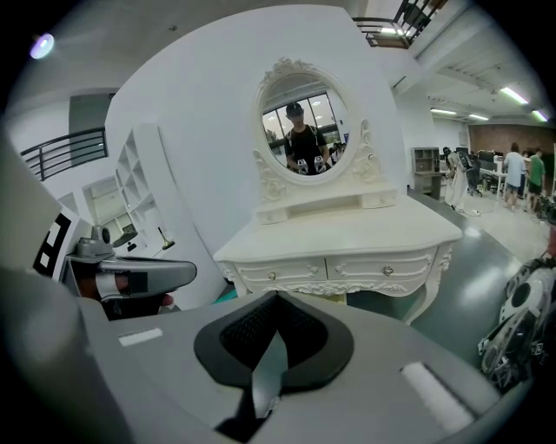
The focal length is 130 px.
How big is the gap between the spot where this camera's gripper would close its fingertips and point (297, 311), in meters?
0.036

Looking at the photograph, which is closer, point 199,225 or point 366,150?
point 366,150

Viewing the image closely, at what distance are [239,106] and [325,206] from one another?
77.3 centimetres

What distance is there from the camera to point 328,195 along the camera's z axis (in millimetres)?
589

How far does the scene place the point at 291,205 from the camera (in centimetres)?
64.6

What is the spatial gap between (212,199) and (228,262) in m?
0.628

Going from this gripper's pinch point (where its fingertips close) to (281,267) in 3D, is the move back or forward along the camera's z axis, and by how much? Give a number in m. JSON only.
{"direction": "forward", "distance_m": 0.358}

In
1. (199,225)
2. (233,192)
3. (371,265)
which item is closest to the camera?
(371,265)

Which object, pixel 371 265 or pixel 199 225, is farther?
pixel 199 225

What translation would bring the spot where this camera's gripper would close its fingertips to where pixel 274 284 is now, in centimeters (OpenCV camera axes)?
(-1.0, 19.6, 40.4)

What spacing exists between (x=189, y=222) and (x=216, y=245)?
34.5 cm

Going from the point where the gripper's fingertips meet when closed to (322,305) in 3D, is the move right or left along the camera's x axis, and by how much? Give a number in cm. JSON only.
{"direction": "right", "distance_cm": 3.6}

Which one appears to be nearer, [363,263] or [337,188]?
[363,263]

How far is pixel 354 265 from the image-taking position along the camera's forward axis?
0.379 m

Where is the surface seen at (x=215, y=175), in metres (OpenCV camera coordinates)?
(-0.448, -0.353, 0.856)

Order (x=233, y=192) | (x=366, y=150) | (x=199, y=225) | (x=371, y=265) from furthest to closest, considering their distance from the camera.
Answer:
1. (x=199, y=225)
2. (x=233, y=192)
3. (x=366, y=150)
4. (x=371, y=265)

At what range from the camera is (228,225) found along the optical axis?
100.7 cm

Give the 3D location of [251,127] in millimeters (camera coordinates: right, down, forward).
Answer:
(-146, -529, 612)

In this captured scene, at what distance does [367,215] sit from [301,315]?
54.7cm

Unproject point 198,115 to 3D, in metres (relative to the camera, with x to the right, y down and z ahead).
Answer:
(-0.568, -0.777, 0.684)

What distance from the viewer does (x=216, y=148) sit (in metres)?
0.769

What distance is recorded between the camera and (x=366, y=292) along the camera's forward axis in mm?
845

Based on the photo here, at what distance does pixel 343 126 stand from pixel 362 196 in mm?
376

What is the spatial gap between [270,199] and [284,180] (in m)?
0.142

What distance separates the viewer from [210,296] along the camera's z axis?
121.4 centimetres

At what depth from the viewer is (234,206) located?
0.920 meters

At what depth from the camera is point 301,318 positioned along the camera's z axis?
7.3 cm
